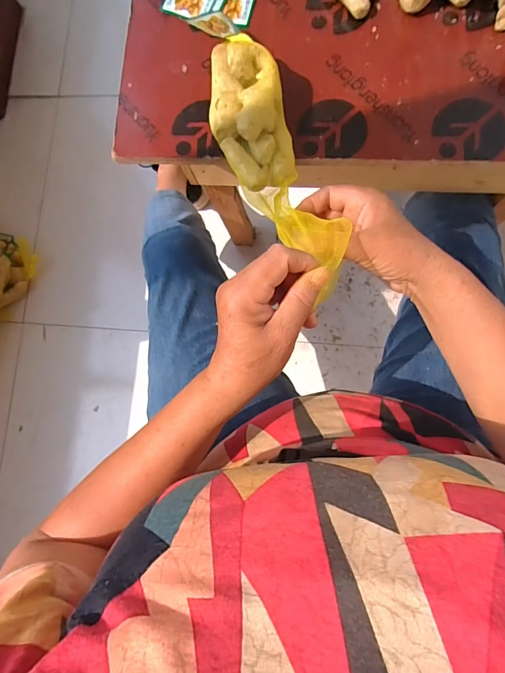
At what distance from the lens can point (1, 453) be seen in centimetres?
89.5

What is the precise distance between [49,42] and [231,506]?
1.447 meters

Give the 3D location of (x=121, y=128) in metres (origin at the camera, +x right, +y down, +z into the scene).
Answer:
(-0.148, -0.234, 0.430)

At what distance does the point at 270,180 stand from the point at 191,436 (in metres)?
0.266

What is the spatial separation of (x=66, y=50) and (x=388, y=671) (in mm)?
1492

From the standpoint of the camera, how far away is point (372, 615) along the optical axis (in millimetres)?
162

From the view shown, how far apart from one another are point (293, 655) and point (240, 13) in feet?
1.866

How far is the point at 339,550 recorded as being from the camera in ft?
0.602

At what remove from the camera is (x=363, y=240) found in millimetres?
315

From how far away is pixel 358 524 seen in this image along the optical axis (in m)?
0.192

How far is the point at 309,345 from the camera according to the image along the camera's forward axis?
0.850m

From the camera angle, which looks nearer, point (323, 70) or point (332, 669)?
point (332, 669)

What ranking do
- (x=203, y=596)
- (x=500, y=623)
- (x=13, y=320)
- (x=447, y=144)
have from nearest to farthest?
(x=500, y=623) < (x=203, y=596) < (x=447, y=144) < (x=13, y=320)

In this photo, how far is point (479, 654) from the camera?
0.472 ft

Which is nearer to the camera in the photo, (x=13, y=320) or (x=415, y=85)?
(x=415, y=85)

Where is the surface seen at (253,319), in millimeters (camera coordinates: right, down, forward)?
(1, -12, 265)

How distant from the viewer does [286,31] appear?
423 millimetres

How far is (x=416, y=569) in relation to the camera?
17.0cm

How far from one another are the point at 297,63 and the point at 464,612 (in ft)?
1.594

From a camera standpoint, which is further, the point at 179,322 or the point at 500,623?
the point at 179,322

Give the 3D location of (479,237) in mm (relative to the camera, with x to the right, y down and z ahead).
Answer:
(298, -130, 500)

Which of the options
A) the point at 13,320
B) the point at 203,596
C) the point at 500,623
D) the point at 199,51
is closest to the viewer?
the point at 500,623

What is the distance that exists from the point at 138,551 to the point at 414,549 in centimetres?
13.8
